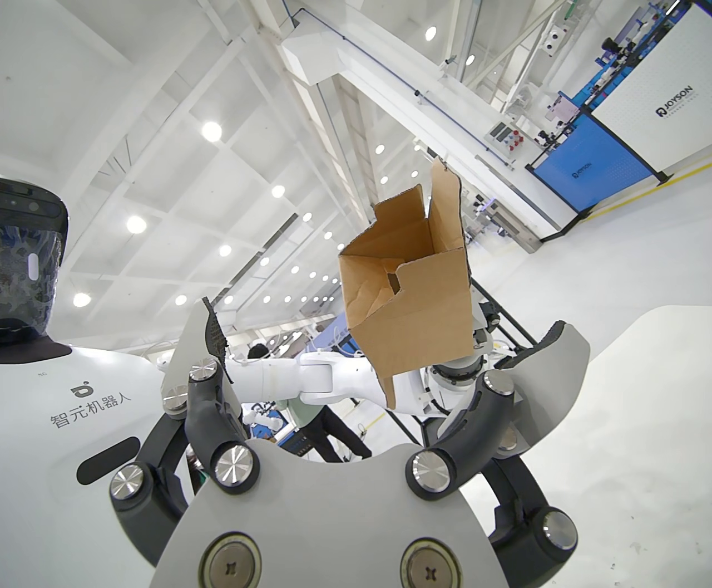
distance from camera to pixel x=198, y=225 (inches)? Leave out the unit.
158.5
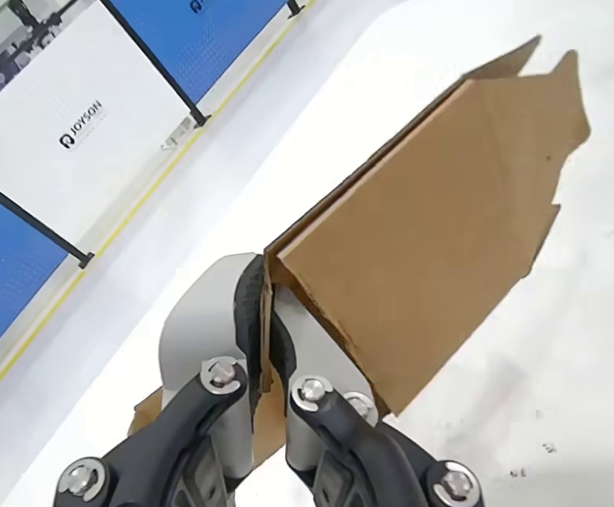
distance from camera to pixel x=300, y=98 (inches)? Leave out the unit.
91.6
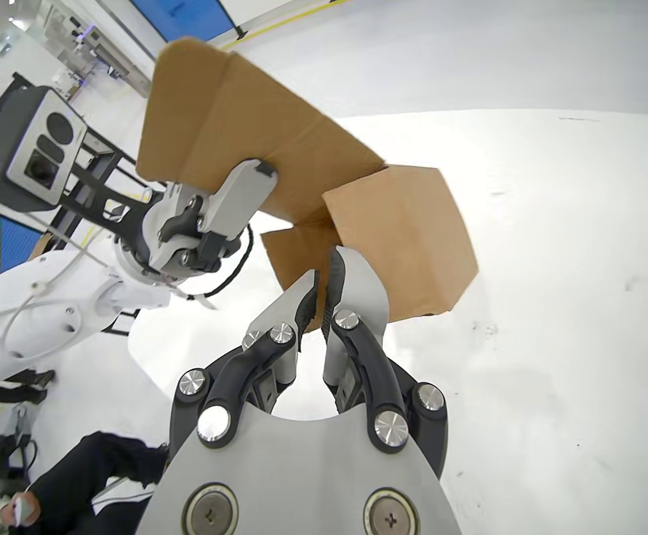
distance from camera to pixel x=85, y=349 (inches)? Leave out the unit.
73.3
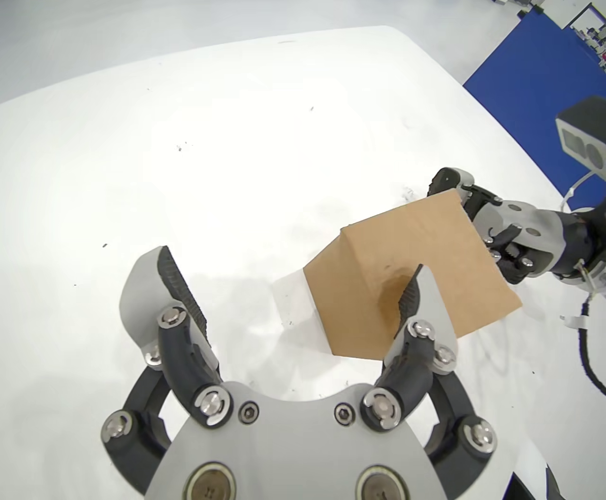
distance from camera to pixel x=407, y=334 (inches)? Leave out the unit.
3.3
